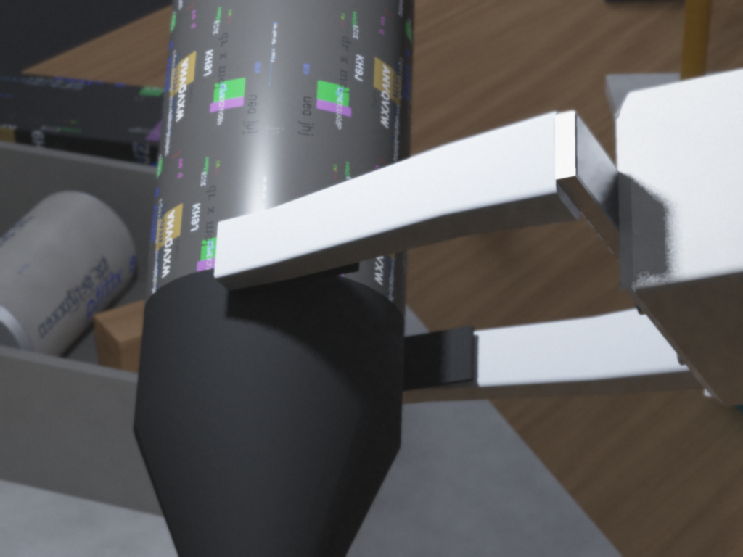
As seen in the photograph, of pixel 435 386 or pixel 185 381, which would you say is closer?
pixel 185 381

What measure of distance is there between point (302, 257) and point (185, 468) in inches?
2.65

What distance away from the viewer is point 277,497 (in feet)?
1.730

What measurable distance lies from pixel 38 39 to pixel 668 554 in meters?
2.388

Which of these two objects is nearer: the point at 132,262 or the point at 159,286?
the point at 159,286

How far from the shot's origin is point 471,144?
1.627ft

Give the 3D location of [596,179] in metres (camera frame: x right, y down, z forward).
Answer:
(0.055, -0.024, 0.488)

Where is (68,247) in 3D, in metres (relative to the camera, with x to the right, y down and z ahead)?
(-0.160, -0.016, 1.049)

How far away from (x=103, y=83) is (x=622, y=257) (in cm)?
76.3

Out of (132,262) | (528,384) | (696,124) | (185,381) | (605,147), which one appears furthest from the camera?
(605,147)

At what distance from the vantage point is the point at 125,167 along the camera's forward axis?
1.103 metres

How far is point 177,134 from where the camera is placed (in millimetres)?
580

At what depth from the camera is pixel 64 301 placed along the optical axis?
3.378ft

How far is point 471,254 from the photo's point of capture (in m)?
1.166

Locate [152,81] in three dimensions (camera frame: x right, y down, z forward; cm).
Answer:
(-15.3, -13.7, 138.1)

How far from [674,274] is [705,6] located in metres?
0.831

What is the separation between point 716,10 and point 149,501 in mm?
713

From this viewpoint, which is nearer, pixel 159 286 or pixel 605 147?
pixel 159 286

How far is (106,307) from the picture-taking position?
111.3 cm

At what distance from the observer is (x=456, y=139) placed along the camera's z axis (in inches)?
51.08

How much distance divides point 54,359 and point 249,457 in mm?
422

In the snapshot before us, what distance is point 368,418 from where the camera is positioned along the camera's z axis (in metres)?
0.540

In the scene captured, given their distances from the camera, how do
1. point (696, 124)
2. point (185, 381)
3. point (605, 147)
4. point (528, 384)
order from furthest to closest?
1. point (605, 147)
2. point (528, 384)
3. point (185, 381)
4. point (696, 124)
